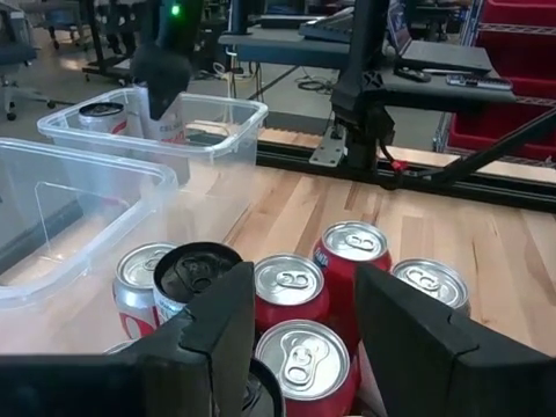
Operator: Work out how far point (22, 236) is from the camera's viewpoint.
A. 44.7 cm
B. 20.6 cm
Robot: A. 44.7 cm
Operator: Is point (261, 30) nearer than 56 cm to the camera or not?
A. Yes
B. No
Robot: B. No
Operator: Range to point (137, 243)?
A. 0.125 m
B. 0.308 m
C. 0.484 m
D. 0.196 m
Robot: B. 0.308 m
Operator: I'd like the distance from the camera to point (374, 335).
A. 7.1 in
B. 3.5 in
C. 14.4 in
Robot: B. 3.5 in
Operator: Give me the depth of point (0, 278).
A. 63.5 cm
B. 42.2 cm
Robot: B. 42.2 cm
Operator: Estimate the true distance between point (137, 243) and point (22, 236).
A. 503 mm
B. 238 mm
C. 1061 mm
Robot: B. 238 mm
